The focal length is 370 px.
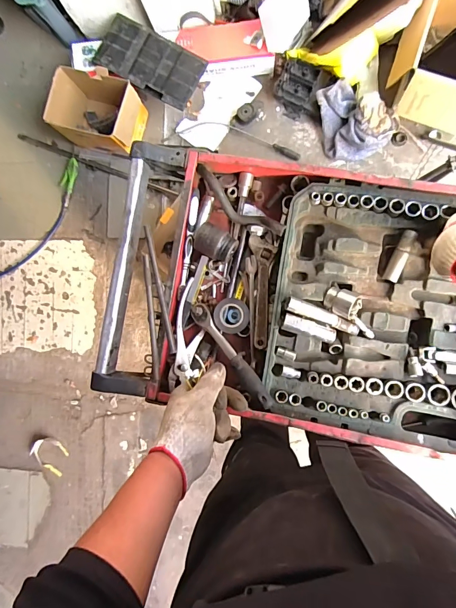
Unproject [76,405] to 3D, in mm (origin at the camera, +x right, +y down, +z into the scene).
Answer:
(-579, 387, 1403)

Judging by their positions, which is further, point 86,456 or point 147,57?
point 86,456

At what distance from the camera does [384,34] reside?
1172 mm

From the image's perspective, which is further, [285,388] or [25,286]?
[25,286]

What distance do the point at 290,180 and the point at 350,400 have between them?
34.8 centimetres

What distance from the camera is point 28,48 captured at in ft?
4.72

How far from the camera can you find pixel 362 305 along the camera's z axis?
1.798 feet

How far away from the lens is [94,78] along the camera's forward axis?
3.992ft

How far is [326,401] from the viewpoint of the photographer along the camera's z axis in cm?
54.8

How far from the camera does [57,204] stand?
140.6 cm

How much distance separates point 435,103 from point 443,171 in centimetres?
37.4

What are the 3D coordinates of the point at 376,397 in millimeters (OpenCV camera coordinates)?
(218, 137, 537)

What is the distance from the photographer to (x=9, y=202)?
4.700 feet

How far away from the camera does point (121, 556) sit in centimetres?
35.0

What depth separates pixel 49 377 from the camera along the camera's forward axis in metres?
1.41

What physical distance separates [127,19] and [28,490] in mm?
1702

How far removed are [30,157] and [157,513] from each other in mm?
1450

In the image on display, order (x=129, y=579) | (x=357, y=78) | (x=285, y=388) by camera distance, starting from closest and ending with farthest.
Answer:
(x=129, y=579), (x=285, y=388), (x=357, y=78)

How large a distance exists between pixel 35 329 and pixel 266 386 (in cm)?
116.7

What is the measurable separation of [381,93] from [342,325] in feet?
3.28

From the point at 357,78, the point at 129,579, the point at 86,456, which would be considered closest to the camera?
the point at 129,579

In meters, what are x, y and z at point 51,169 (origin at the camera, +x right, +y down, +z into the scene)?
(-0.668, -0.506, 1.386)

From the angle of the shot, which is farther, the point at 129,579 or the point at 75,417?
the point at 75,417
